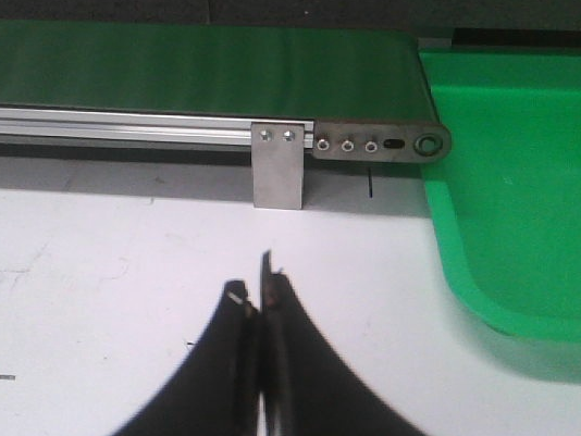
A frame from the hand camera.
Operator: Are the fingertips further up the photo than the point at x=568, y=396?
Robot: Yes.
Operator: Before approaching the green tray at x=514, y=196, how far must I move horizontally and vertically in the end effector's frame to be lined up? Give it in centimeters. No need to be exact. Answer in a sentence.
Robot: The alignment correction needed for the green tray at x=514, y=196 in the end effector's frame is 18 centimeters right and 8 centimeters down.
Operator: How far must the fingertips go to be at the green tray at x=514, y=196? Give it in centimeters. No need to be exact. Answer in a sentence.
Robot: The green tray at x=514, y=196 lies roughly 31 centimeters from the fingertips.
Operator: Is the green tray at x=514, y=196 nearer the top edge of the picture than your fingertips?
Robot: Yes.
